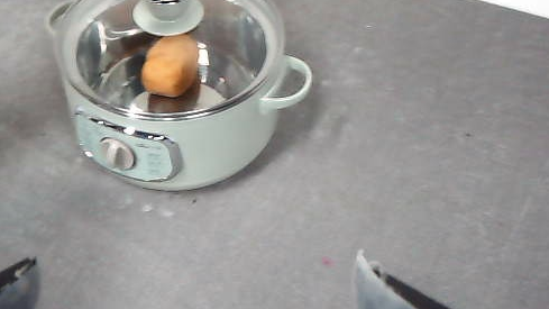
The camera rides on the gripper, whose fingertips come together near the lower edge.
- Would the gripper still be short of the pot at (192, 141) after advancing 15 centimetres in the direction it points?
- yep
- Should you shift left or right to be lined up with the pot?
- Left.
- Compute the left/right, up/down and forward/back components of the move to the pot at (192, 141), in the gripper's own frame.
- Left: 1.3 centimetres, down: 7.6 centimetres, forward: 36.6 centimetres.
